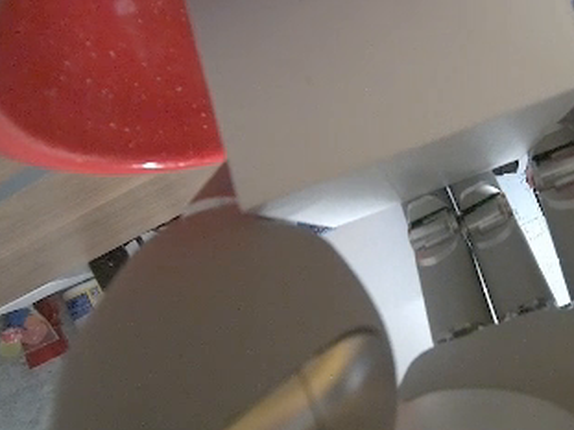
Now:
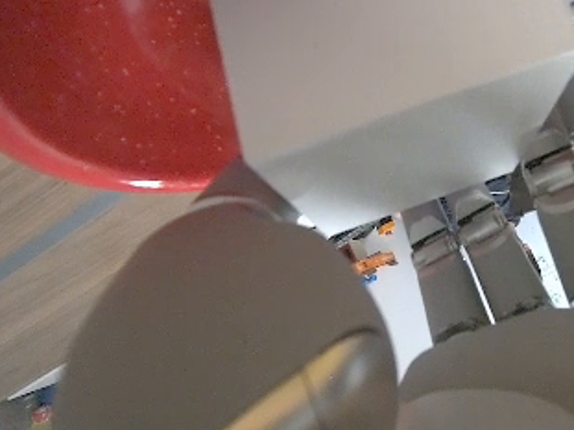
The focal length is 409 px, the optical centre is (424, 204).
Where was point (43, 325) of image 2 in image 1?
[14, 258]
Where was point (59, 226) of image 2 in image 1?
[35, 168]
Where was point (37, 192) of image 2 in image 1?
hidden
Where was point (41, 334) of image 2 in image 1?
[11, 266]
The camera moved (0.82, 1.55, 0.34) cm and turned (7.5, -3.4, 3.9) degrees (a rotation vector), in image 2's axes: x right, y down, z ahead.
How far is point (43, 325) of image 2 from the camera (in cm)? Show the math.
In image 1: (14, 258)
Lens distortion: small, but non-square pixels can throw off triangulation
Estimated depth ≈ 37.5 cm
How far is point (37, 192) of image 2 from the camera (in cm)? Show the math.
In image 1: hidden, so can't triangulate
Estimated depth ≈ 20.2 cm
